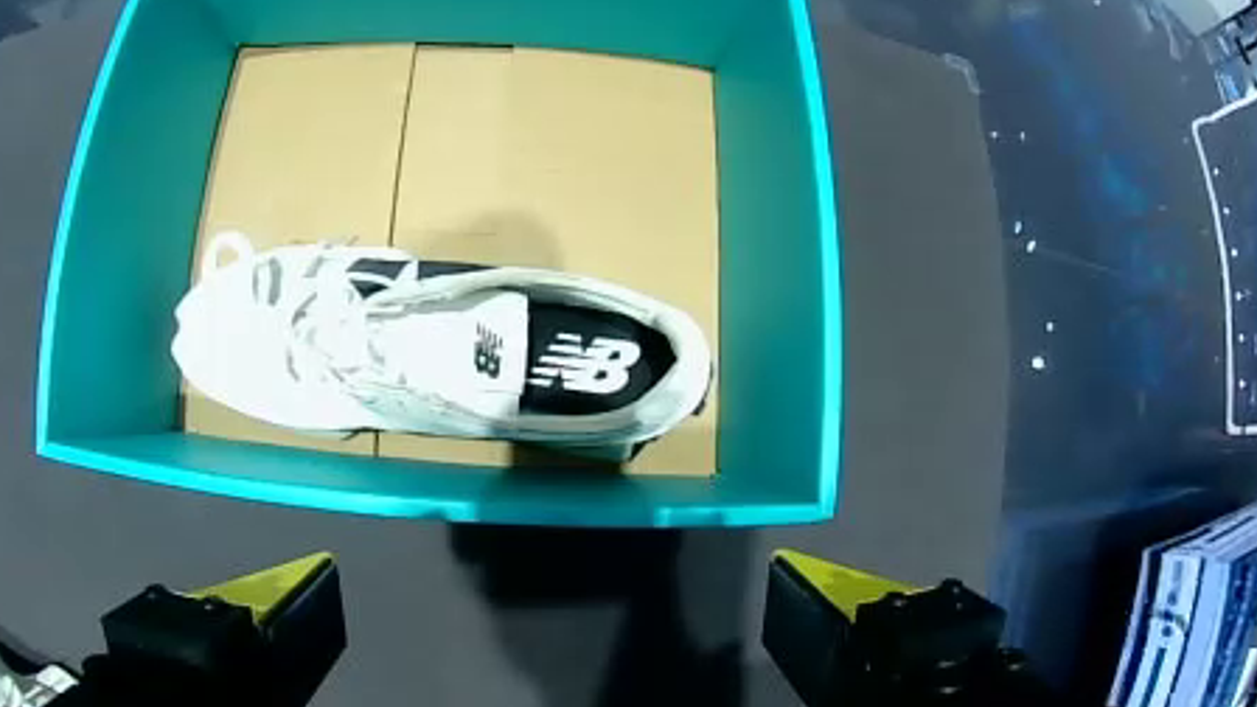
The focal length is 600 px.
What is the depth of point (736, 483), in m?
0.300
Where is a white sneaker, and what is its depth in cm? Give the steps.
Position in the image: (441, 349)
Opposite edges: (436, 436), (451, 266)
Span in pixels = √((451 − 436)² + (436 − 266)²) = 171 px
Real span ≈ 7.9 cm
Depth = focal length × real span / span in pixels = 600 × 7.9 / 171 = 27.7 cm
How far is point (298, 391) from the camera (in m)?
0.278
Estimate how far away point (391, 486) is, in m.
0.238
